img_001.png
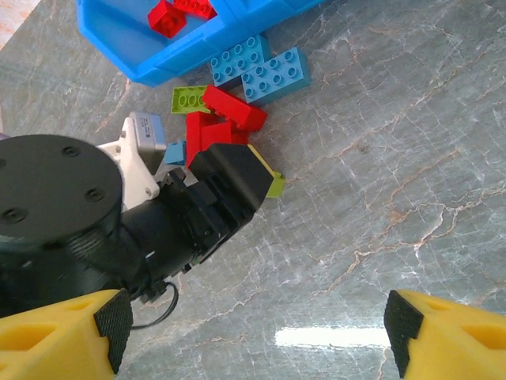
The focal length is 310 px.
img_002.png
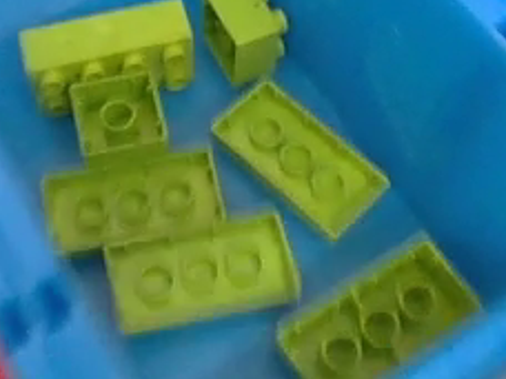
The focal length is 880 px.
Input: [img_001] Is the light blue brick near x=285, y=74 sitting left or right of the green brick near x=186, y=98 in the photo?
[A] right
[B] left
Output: A
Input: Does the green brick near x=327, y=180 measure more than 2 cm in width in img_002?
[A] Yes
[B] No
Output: A
